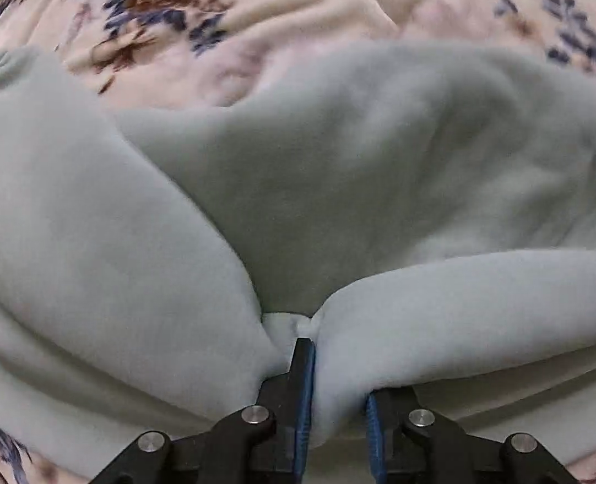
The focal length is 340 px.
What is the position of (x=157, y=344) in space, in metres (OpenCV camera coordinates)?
(-0.047, 0.033, 0.101)

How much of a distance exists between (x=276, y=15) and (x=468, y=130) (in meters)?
0.18

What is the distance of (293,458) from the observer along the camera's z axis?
0.06 metres

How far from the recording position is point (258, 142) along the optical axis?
0.12 meters

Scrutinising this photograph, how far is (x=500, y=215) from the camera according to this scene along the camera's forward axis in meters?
0.13

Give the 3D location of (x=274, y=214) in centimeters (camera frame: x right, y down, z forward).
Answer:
(-0.9, -1.1, 13.0)

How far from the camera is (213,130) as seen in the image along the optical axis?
11.9 centimetres

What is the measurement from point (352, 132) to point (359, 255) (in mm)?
48

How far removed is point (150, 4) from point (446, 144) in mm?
298

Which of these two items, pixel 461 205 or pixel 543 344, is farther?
pixel 461 205

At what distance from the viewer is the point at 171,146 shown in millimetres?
121

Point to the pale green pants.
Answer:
(385, 175)

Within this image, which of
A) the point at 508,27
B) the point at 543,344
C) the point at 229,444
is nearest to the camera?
the point at 229,444

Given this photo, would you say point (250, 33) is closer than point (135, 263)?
No

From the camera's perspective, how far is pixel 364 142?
124 mm

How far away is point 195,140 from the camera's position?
120 millimetres

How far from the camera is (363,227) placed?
0.430ft

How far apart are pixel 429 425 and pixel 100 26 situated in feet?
1.30
